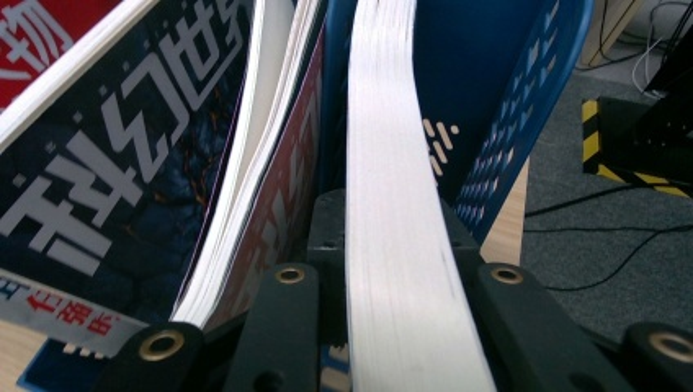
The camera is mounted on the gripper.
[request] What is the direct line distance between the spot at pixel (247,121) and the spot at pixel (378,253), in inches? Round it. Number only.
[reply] 2
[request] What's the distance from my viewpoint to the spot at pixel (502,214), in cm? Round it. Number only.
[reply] 38
